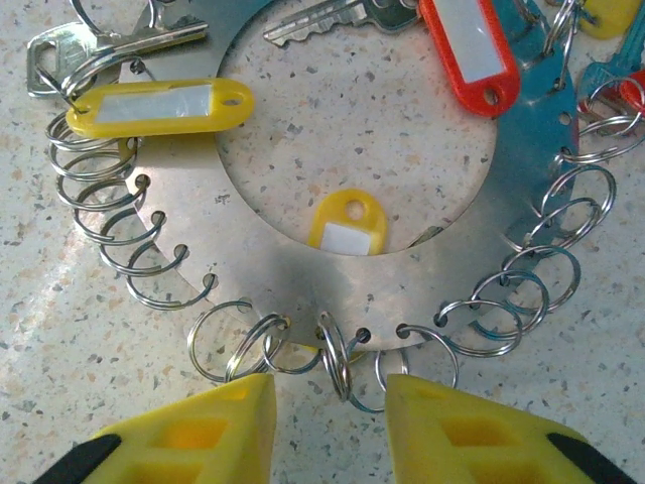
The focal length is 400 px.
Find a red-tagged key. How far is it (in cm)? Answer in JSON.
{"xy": [467, 30], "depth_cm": 12.2}
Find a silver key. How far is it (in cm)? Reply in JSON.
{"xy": [393, 15], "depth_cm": 12.4}
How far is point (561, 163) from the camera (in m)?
0.12
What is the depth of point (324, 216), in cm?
11.7
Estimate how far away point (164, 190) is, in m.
0.12
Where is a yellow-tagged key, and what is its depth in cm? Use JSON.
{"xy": [155, 108], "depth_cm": 10.6}
